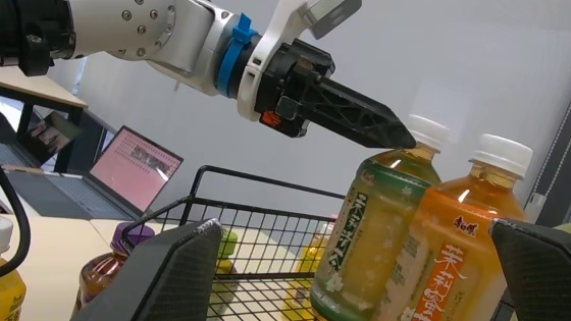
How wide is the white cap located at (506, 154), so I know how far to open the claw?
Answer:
0.6 inches
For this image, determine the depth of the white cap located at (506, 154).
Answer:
8.5 inches
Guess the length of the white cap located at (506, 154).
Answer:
1.1 inches
